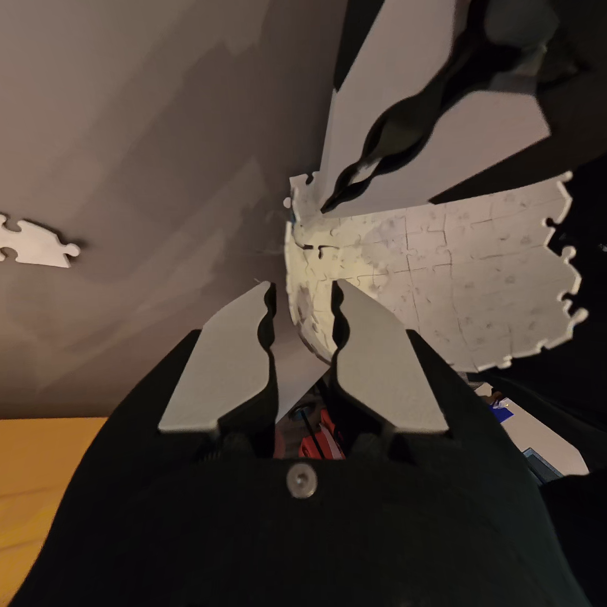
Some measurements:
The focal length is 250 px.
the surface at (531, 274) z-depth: 5.6 inches
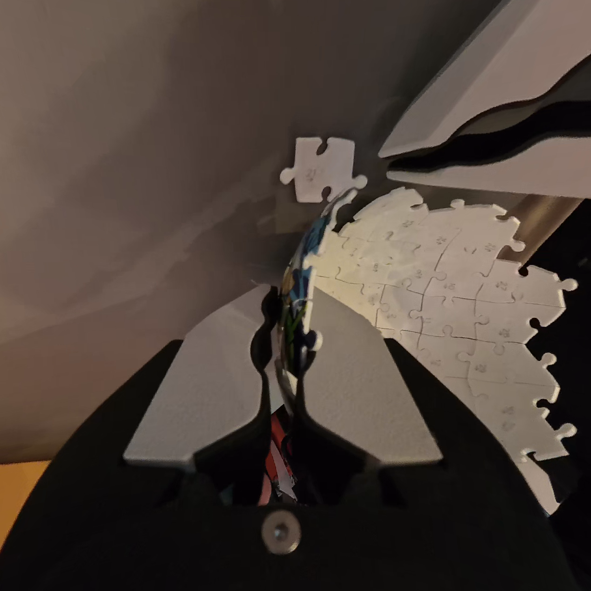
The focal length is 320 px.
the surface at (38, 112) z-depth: 3.2 inches
